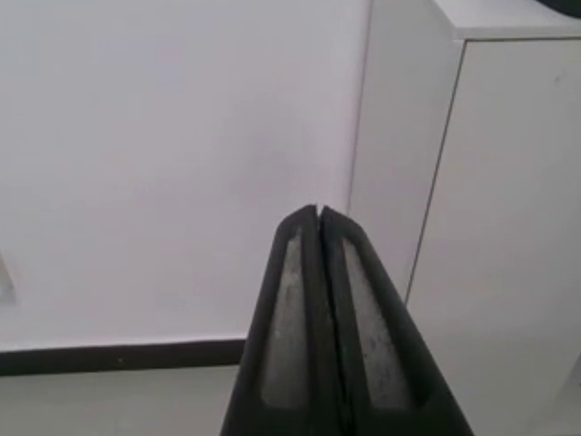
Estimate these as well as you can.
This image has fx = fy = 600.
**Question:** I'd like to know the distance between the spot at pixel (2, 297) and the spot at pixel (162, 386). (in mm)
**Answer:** 318 mm

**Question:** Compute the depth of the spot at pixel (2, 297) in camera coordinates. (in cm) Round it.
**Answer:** 96 cm

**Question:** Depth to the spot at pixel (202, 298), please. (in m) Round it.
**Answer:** 1.00 m

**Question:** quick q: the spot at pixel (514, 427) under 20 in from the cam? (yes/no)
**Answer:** no

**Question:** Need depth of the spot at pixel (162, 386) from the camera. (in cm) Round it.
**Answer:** 107 cm

